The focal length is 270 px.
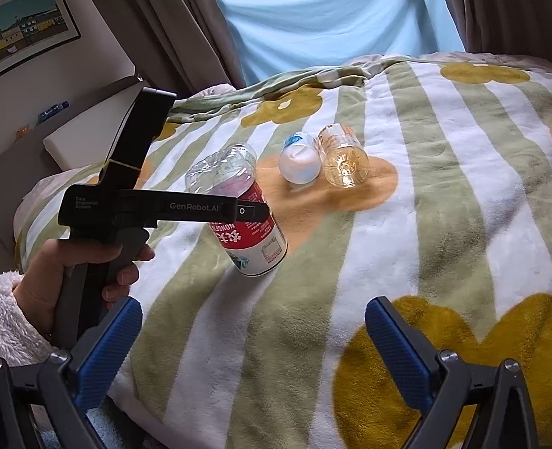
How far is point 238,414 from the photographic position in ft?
0.586

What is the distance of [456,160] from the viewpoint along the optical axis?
11.62 inches

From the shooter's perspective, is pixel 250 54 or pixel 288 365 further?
pixel 250 54

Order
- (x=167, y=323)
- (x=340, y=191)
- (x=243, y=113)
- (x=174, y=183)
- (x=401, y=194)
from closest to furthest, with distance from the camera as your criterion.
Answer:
(x=167, y=323) → (x=401, y=194) → (x=340, y=191) → (x=174, y=183) → (x=243, y=113)

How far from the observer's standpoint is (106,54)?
1.030 metres

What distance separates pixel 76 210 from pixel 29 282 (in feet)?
0.231

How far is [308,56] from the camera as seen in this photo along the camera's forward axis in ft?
3.567

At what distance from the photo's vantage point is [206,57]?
3.353ft

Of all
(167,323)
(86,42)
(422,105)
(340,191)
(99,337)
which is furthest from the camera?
(86,42)

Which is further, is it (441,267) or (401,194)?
(401,194)

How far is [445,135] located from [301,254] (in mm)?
311

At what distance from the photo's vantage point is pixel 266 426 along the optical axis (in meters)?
0.164

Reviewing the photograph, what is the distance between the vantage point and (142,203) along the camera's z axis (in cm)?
15.3

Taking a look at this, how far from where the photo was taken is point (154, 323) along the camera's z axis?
262mm

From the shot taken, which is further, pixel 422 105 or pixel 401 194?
pixel 422 105

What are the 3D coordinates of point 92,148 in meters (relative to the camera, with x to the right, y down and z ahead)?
(-0.777, -0.331, 0.908)

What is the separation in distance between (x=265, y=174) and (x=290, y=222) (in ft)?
0.500

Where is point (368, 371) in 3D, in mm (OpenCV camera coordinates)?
(68, 104, 161)

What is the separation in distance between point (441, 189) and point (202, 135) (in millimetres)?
677

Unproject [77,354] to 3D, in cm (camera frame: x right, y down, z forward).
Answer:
(-6.5, 4.4, 6.2)

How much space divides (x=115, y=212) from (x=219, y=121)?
0.736 m

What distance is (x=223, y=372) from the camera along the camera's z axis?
0.206 metres

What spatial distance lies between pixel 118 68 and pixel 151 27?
0.330m
